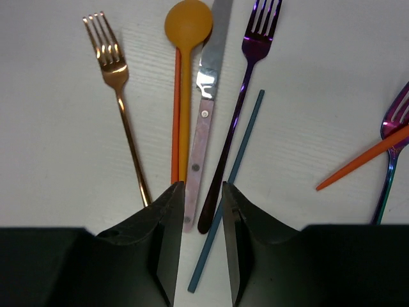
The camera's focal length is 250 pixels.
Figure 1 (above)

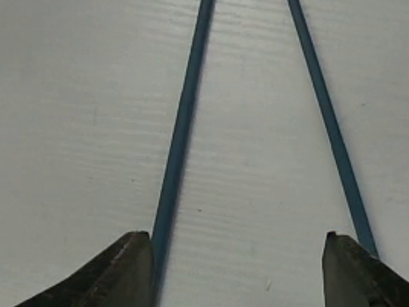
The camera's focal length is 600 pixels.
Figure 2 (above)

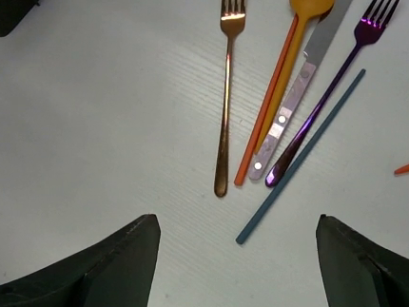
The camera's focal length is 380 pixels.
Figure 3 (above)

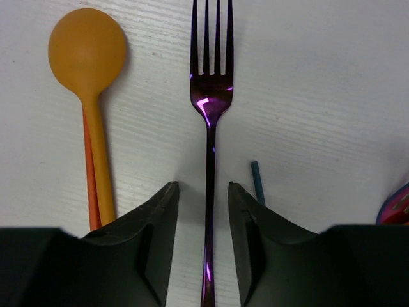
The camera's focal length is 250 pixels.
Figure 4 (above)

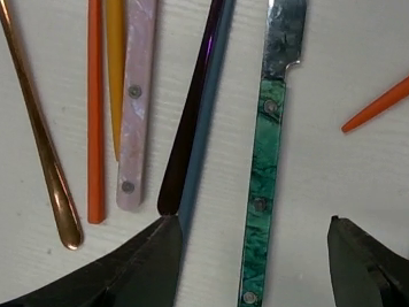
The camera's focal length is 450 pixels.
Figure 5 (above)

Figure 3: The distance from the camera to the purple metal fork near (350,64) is 33 centimetres.
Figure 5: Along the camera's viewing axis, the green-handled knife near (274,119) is 21 centimetres out.
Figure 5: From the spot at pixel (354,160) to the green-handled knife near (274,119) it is 4 centimetres.
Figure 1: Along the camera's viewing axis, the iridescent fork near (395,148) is 20 centimetres out.
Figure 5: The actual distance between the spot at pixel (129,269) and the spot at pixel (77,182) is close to 15 centimetres.
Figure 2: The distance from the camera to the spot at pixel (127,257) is 12 centimetres.
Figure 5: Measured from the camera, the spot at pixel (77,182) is 24 centimetres away.
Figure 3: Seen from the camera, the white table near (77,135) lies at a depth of 36 centimetres.
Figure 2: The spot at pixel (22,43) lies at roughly 27 centimetres from the camera.
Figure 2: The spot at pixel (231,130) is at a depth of 25 centimetres.
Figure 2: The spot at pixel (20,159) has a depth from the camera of 27 centimetres.
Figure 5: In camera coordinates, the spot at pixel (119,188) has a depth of 23 centimetres.
